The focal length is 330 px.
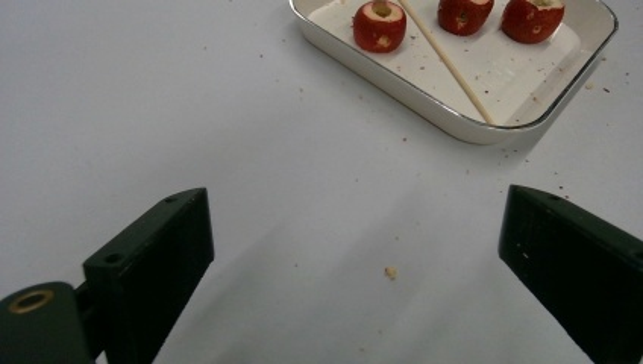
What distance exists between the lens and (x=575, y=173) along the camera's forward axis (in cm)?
15.0

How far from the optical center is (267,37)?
0.19 m

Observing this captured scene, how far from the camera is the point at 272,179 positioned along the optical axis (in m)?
0.14

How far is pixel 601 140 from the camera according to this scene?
161 mm

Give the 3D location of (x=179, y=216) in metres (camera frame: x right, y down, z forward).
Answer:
(-0.032, 0.008, 0.075)

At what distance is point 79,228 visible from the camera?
0.407 ft

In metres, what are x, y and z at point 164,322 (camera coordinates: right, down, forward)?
(-0.033, 0.029, 0.069)

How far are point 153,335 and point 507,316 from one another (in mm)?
111

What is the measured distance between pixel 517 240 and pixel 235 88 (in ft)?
0.46

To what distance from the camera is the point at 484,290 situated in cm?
11.9

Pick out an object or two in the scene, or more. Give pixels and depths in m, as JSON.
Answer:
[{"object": "fruit", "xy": [381, 26], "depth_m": 0.170}]

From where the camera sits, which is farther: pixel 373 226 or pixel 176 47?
pixel 176 47

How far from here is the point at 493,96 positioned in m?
0.17

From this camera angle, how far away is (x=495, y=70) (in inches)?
7.15

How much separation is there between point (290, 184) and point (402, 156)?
5.2 cm

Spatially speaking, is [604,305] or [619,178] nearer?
[604,305]

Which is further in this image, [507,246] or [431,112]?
[431,112]

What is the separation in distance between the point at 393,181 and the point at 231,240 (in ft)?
0.23
